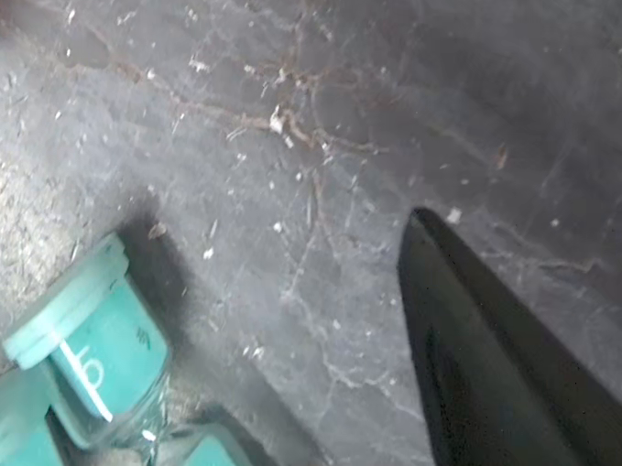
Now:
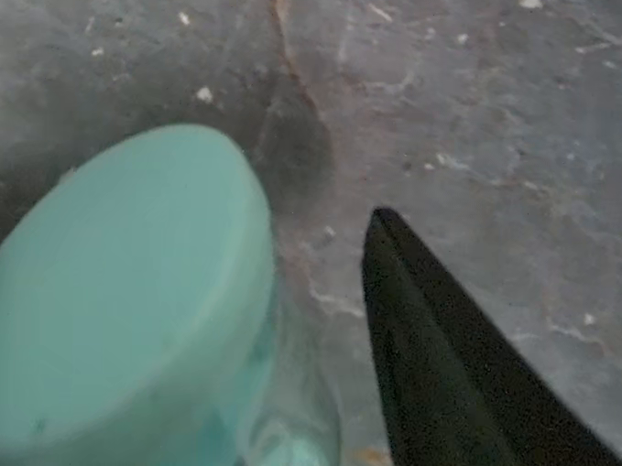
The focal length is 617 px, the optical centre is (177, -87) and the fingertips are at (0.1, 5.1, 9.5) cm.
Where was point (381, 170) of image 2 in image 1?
[366, 296]
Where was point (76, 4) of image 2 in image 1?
[224, 167]
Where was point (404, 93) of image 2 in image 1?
[380, 253]
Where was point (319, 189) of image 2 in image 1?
[331, 297]
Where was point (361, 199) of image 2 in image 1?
[354, 310]
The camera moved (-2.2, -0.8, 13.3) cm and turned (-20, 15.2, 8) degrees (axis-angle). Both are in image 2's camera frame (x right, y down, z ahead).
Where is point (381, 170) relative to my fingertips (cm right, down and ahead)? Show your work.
Match in image 1: (366, 296)
Lens distortion: small
Without the rotation = (366, 296) rotated by (20, -15.2, -8) degrees = (212, 18)
Parallax in x = 212 - 381 = -169 px
Pixels from centre = 212 - 177 = 35 px
Depth = (focal length × move right - pixels from centre × move ahead) / parallax = (617 × (-2.2) - 35 × 13.3) / (-169) = (-1357.4 - 465.5) / (-169) = -1822.9 / (-169) = 10.8 cm
Right of the camera ≈ 3.6 cm
Down from the camera ≈ 4.2 cm
Offset = (right, down, depth) - fingertips = (3.6, 4.2, 10.8) - (0.1, 5.1, 9.5) = (3.5, -0.9, 1.3) cm
If I closed now, would that point be between the fingertips? no
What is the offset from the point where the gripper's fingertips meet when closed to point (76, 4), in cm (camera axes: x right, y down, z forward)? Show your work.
Match in image 1: (224, 167)
Lens distortion: small, but non-square pixels can throw off triangulation
Depth ≈ 9.6 cm
Right of the camera = (x - centre x) × depth / focal length = (76 - 177) × 9.6 / 617 = -1.6 cm
Down from the camera = (y - centre y) × depth / focal length = (4 - (-87)) × 9.6 / 617 = 1.4 cm
Offset = (right, down, depth) - fingertips = (-1.6, 1.4, 9.6) - (0.1, 5.1, 9.5) = (-1.7, -3.7, 0.1) cm
If I closed now, would that point be between the fingertips? no
